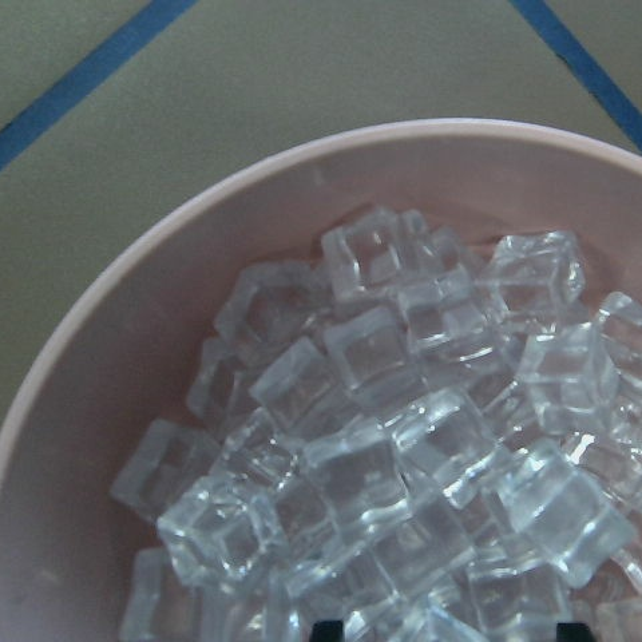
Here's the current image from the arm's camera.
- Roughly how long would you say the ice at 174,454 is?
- That's around 0.026 m.
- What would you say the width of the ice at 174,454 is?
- 0.017 m or so.
